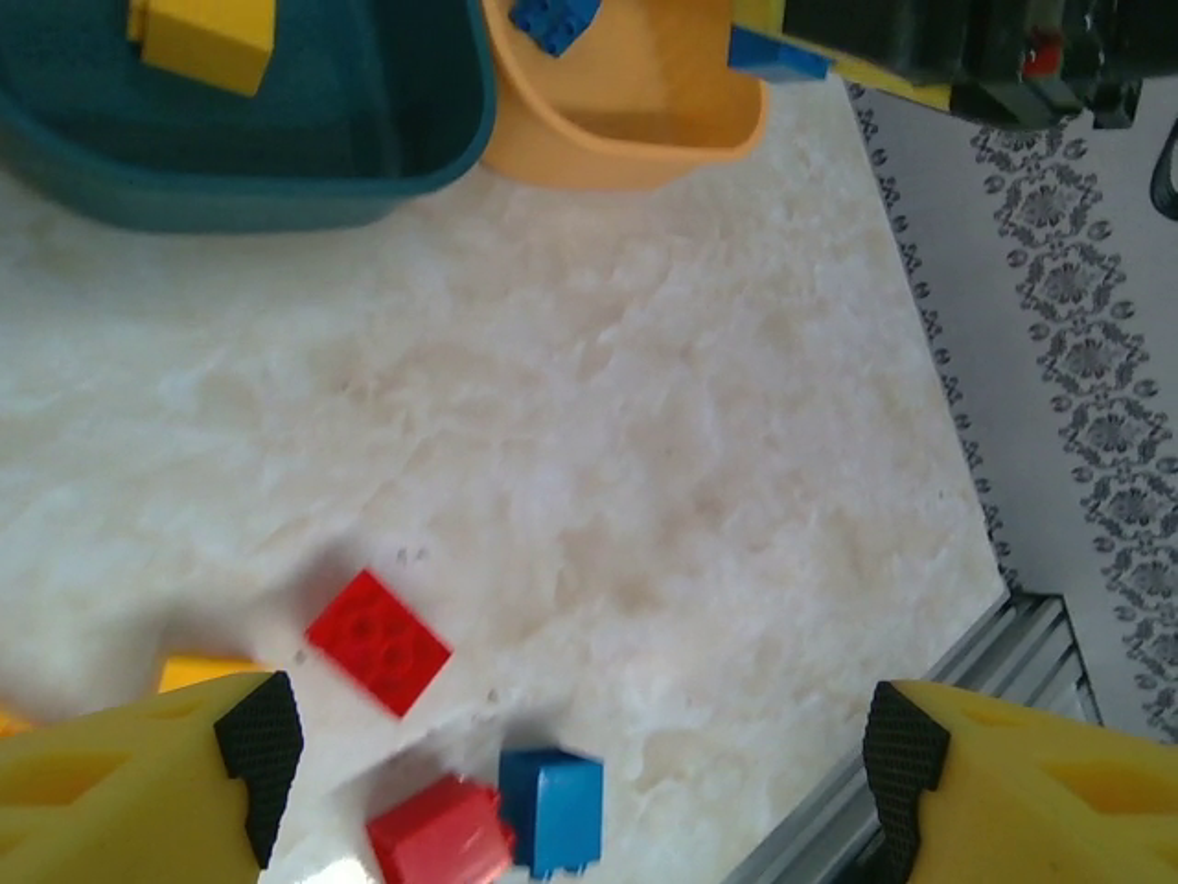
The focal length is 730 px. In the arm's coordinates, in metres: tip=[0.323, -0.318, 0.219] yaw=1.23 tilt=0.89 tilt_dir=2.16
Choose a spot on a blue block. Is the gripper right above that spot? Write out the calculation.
Blue block: at (549, 787)
Where the gripper would land: (241, 646)
Gap right in the picture ≈ 0.109 m
Gap up in the picture ≈ -0.054 m
Picture right, in the arm's axes = (cos(yaw), sin(yaw)) = (cos(1.23), sin(1.23)) = (0.334, 0.942)
Picture up, in the arm's axes = (-sin(yaw), cos(yaw)) = (-0.942, 0.334)
Move = gap right × picture right + gap up × picture up = 0.109 × (0.334, 0.942) + (-0.054) × (-0.942, 0.334) = (0.087, 0.085) m
Goal = tip + move = (0.323, -0.318) + (0.087, 0.085) = (0.410, -0.233) m
Distance to move = √(0.087² + 0.085²) = 0.122 m
Lined up (within 0.02 m)? 0.122 ≥ 0.02, so no
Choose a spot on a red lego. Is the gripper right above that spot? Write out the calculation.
Red lego: at (365, 630)
Where the gripper would land: (241, 646)
Gap right in the picture ≈ 0.036 m
Gap up in the picture ≈ 0.005 m
Picture right, in the arm's axes = (cos(yaw), sin(yaw)) = (cos(1.23), sin(1.23)) = (0.334, 0.942)
Picture up, in the arm's axes = (-sin(yaw), cos(yaw)) = (-0.942, 0.334)
Move = gap right × picture right + gap up × picture up = 0.036 × (0.334, 0.942) + 0.005 × (-0.942, 0.334) = (0.007, 0.036) m
Goal = tip + move = (0.323, -0.318) + (0.007, 0.036) = (0.330, -0.282) m
Distance to move = √(0.007² + 0.036²) = 0.037 m
Lined up (within 0.02 m)? 0.037 ≥ 0.02, so no
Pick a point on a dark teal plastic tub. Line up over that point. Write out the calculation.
Dark teal plastic tub: at (370, 115)
Where the gripper would land: (241, 646)
Gap right in the picture ≈ 0.027 m
Gap up in the picture ≈ 0.218 m
Picture right, in the arm's axes = (cos(yaw), sin(yaw)) = (cos(1.23), sin(1.23)) = (0.334, 0.942)
Picture up, in the arm's axes = (-sin(yaw), cos(yaw)) = (-0.942, 0.334)
Move = gap right × picture right + gap up × picture up = 0.027 × (0.334, 0.942) + 0.218 × (-0.942, 0.334) = (-0.196, 0.098) m
Goal = tip + move = (0.323, -0.318) + (-0.196, 0.098) = (0.127, -0.220) m
Distance to move = √((-0.196)² + 0.098²) = 0.219 m
Lined up to begin with (within 0.02 m)? 0.219 ≥ 0.02, so no
